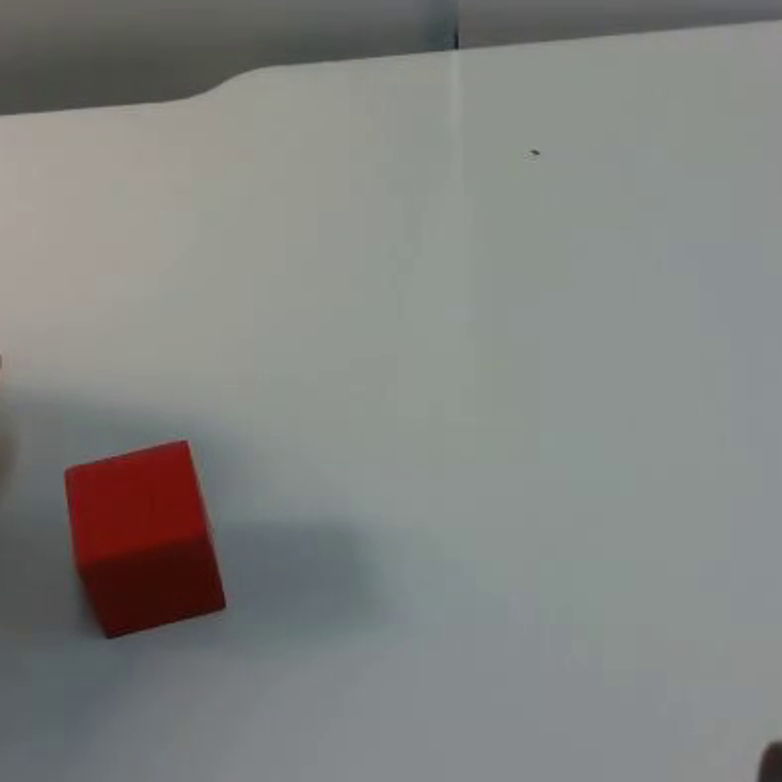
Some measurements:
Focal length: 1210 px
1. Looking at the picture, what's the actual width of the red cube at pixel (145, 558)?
about 49 millimeters
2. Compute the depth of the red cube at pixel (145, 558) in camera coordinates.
about 443 millimeters
